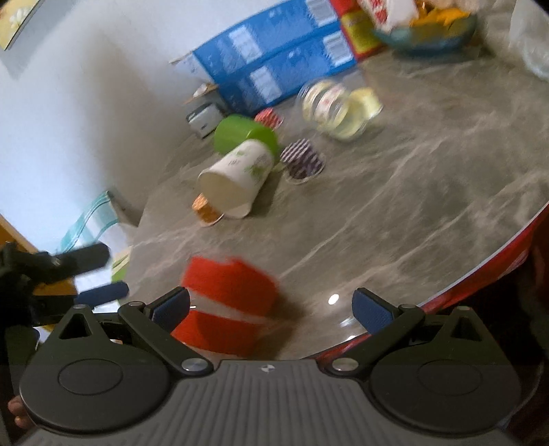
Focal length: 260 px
What's the real length of the white paper cup, longest dimension? No need to be exact.
0.10 m

